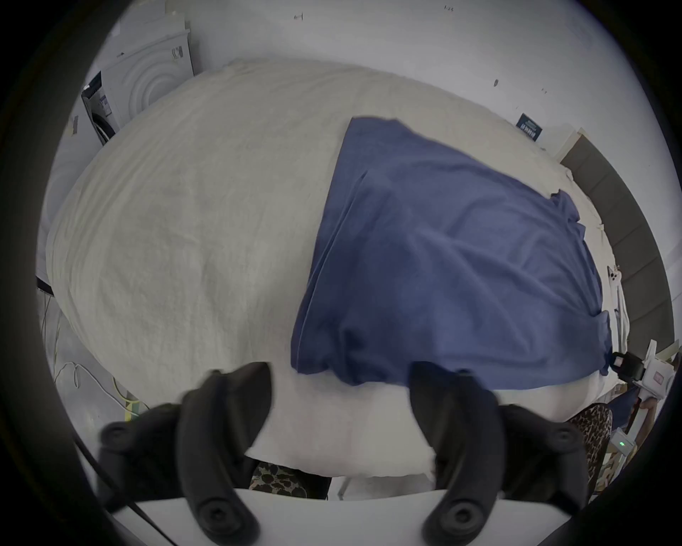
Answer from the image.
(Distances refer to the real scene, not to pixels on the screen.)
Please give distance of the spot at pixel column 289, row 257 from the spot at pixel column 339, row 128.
approx. 8.2 inches
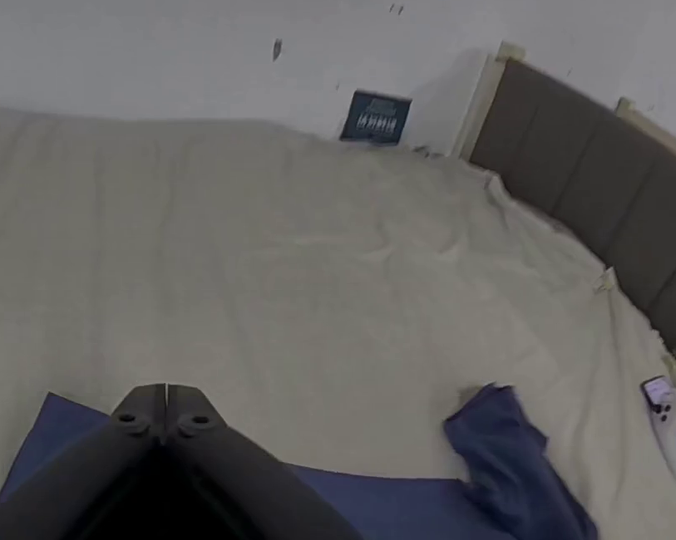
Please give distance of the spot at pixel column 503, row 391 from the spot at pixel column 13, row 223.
approx. 24.0 inches
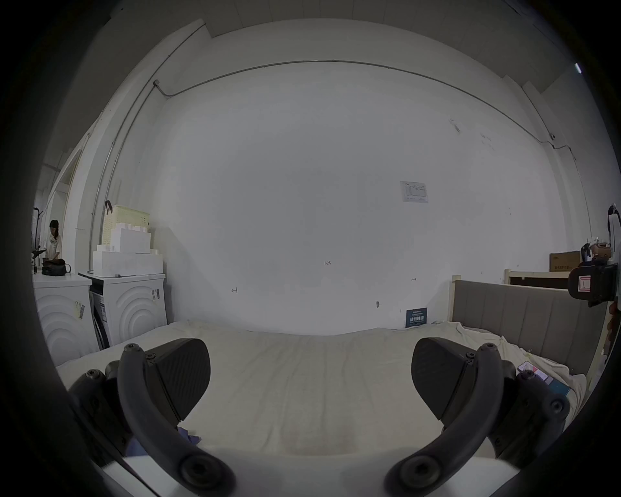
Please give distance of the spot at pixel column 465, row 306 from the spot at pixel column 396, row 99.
approx. 73.6 inches
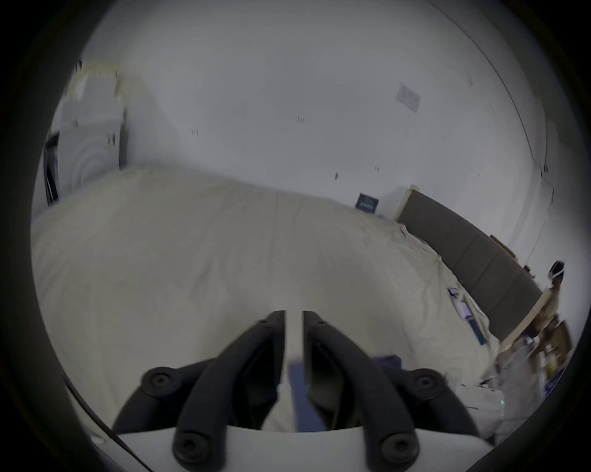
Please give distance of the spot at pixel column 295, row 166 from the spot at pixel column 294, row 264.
approx. 31.4 inches
